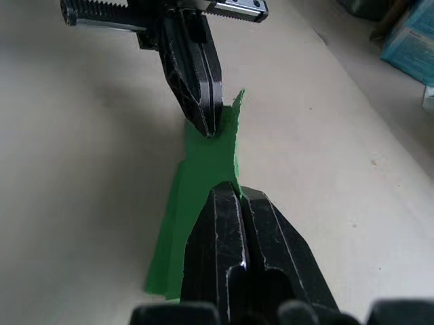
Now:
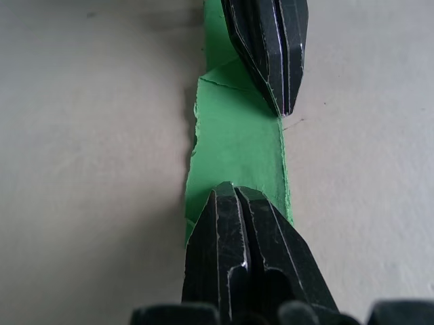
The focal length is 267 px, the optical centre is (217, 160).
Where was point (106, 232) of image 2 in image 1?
[87, 294]
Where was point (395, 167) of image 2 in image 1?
hidden
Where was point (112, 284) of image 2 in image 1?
out of view
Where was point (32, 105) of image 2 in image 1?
[45, 176]
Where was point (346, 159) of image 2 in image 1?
hidden
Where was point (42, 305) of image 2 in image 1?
out of view
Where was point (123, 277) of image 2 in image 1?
out of view
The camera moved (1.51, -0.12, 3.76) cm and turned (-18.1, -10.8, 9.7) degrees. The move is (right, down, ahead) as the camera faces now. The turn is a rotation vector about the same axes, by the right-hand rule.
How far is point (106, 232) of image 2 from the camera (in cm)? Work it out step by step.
Same point in image 1: (87, 294)
Lens distortion: small
Without the rotation = (87, 294) rotated by (18.1, 10.8, -9.7) degrees = (168, 208)
Disparity in x = 168 - 106 = 62 px
Pixels from centre = 168 - 217 = -49 px
Depth = (focal length · move right - pixels from centre · move ahead) / disparity = (267 · 1.51 - (-49) · 3.76) / 62 = (403.17 - (-184.24)) / 62 = 587.41 / 62 = 9.5 cm
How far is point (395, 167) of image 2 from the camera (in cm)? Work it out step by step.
Same point in image 1: hidden, so can't triangulate
Depth ≈ 11.6 cm
